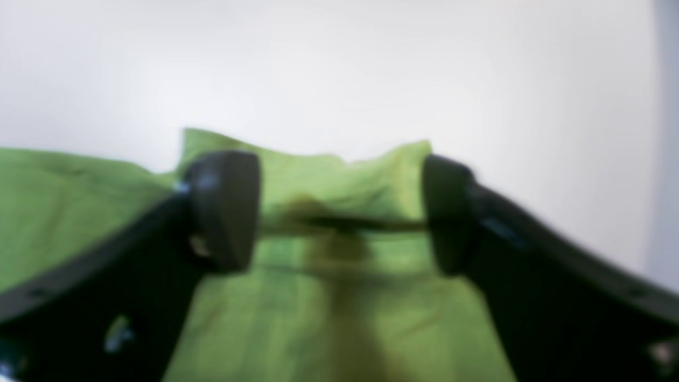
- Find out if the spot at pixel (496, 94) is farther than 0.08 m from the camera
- yes
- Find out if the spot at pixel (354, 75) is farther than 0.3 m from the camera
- no
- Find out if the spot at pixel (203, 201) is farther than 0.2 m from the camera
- no
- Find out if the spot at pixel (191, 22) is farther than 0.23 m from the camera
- no
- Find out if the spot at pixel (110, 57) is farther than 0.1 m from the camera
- yes
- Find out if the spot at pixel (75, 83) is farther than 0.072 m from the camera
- yes
